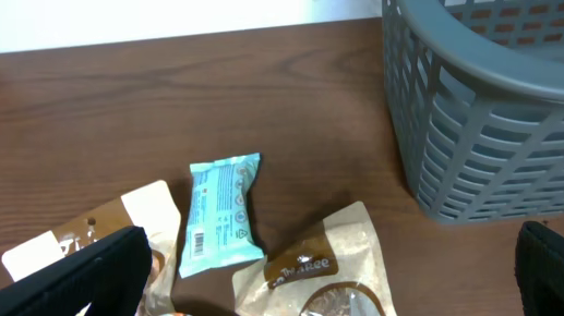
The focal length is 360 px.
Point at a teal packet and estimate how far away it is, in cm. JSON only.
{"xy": [220, 246], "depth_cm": 35.5}
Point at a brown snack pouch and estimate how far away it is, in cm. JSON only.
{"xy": [320, 280], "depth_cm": 31.6}
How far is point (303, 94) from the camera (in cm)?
51.0
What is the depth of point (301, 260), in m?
0.333
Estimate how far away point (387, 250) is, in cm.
37.2
